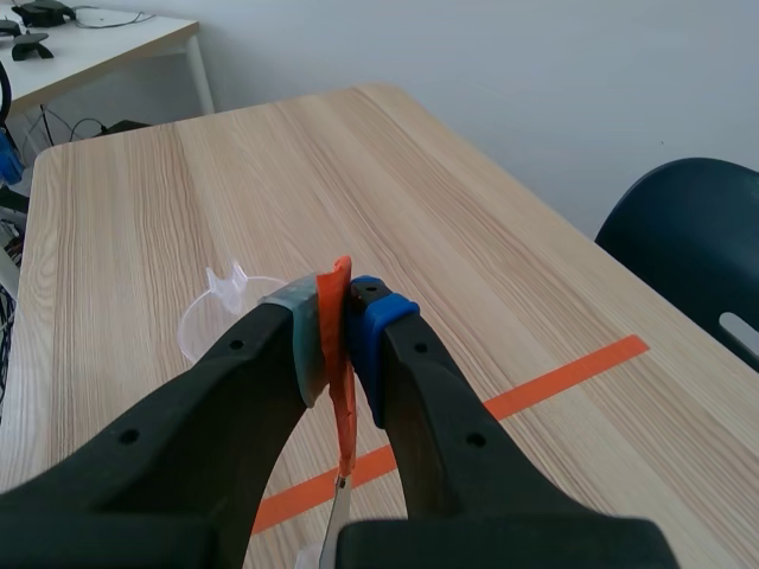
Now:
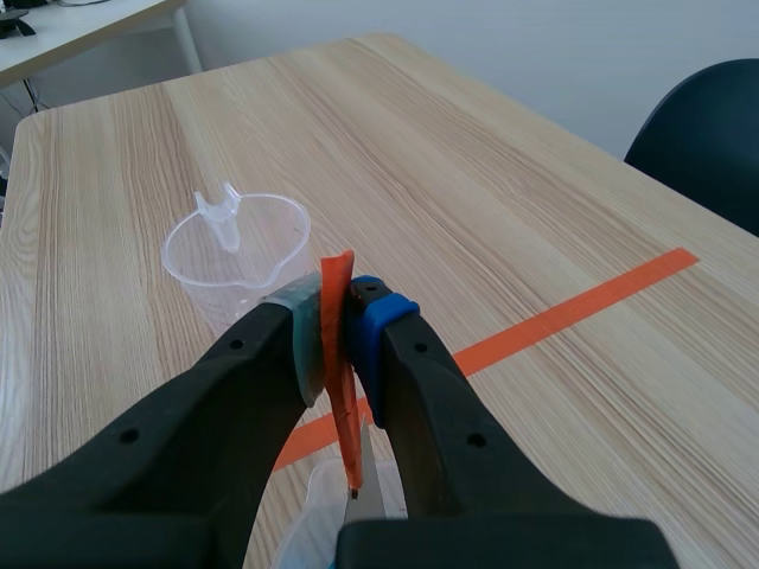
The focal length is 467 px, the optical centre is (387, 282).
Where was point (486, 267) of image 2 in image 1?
[462, 343]
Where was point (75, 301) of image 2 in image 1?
[90, 351]
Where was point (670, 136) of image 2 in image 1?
[639, 218]
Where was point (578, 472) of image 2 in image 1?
hidden
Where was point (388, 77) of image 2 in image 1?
[387, 134]
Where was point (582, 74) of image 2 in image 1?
[571, 132]
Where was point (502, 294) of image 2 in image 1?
[473, 371]
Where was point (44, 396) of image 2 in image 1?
[61, 445]
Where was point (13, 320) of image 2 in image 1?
[33, 366]
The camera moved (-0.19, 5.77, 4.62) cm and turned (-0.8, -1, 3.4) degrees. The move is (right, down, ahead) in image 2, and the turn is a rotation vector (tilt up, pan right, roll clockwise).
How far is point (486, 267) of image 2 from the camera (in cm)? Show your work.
In image 1: (462, 343)
Lens distortion: small
Without the rotation = (462, 343) rotated by (0.8, 1, -3.4) degrees = (474, 332)
Shift in y = 332 − 267 = 65 px
Pixels from centre = 332 − 282 = 50 px
Depth = (focal length × move down − pixels from centre × move ahead) / shift = (467 × 5.77 − 50 × 4.62) / 65 = (2694.59 − 231) / 65 = 2463.59 / 65 = 37.9 cm
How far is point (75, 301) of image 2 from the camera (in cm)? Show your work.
In image 1: (90, 351)
Lens distortion: small
Without the rotation = (90, 351) rotated by (0.8, 1, -3.4) degrees = (106, 361)
Shift in y = 361 − 301 = 60 px
Pixels from centre = 361 − 282 = 79 px
Depth = (focal length × move down − pixels from centre × move ahead) / shift = (467 × 5.77 − 79 × 4.62) / 60 = (2694.59 − 364.98) / 60 = 2329.61 / 60 = 38.8 cm
